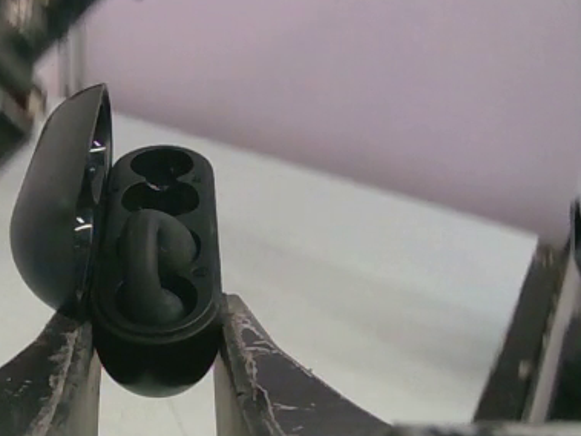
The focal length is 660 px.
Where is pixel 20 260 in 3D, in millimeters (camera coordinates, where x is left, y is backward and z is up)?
(49, -113, -8)

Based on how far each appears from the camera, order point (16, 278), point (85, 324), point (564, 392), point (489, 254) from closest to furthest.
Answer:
point (85, 324), point (564, 392), point (16, 278), point (489, 254)

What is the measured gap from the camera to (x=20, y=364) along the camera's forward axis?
95 millimetres

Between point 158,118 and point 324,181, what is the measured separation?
0.298 m

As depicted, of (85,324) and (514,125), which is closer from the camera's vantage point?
(85,324)

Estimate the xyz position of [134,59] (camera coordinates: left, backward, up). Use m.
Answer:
(0.233, -0.956, 0.236)

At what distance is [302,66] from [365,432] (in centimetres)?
80.9

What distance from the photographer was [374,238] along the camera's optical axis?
71.1 cm

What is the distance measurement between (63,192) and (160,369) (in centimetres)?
3.6

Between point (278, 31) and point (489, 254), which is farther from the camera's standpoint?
point (278, 31)

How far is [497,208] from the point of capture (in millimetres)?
826

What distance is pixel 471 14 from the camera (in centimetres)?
75.8

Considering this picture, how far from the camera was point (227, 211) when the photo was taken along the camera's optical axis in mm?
714

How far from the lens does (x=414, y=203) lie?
31.91 inches

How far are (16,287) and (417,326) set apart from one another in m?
0.341

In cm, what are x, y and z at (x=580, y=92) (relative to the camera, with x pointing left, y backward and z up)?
(-29.5, -74.7, 13.0)

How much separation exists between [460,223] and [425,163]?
10.0cm

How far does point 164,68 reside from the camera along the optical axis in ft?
3.084

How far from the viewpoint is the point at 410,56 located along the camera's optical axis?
2.621 feet

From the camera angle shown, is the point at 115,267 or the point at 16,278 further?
the point at 16,278

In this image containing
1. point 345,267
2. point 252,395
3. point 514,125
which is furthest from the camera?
point 514,125

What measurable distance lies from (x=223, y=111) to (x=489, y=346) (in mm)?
505

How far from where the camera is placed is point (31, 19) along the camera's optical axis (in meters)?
0.350
